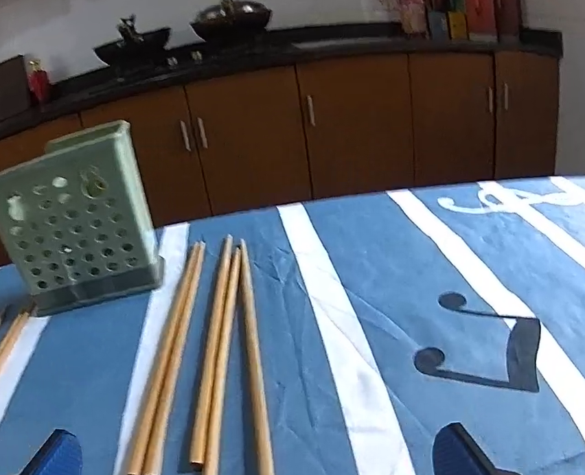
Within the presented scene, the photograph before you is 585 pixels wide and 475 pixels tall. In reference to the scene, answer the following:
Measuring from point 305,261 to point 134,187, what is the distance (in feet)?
0.516

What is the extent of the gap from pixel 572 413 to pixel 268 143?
136.2 centimetres

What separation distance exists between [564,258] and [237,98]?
4.004 feet

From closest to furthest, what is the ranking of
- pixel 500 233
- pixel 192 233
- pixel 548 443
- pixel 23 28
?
pixel 548 443 → pixel 500 233 → pixel 192 233 → pixel 23 28

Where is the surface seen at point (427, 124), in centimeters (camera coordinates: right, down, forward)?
(50.8, -43.8, 151.5)

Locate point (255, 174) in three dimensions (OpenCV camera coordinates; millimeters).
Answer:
(-128, -225, 1502)

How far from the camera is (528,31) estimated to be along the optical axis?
1.571 m

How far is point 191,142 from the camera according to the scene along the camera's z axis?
1410 millimetres

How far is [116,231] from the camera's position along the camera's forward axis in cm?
32.5

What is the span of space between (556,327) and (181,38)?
1.897 meters

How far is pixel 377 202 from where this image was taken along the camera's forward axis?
0.474 meters

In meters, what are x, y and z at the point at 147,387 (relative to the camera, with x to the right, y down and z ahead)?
(-0.093, 0.094, 0.248)

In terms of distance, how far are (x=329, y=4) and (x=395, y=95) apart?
689 mm

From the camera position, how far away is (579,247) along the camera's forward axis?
1.161 feet

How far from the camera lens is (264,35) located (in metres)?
1.720

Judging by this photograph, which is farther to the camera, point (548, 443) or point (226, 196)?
point (226, 196)

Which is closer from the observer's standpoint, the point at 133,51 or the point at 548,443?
the point at 548,443

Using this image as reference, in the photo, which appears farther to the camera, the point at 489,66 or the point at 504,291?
the point at 489,66

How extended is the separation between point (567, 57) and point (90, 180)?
1882 mm

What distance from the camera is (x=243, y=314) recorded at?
30.9 centimetres

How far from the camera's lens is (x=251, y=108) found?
139.7 centimetres

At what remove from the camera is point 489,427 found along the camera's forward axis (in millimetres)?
194

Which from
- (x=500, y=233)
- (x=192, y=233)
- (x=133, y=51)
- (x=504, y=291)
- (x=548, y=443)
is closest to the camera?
(x=548, y=443)
